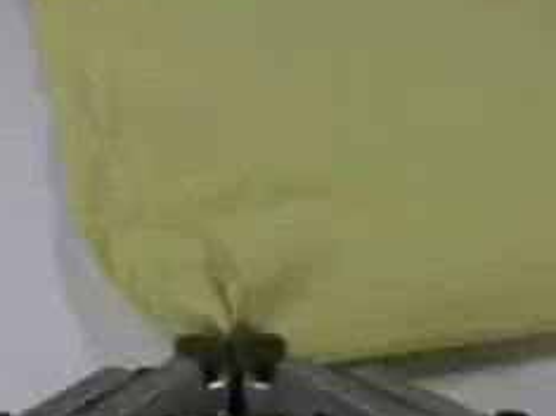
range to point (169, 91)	0.400 metres.
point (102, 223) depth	0.309 metres.
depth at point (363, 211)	0.313 metres.
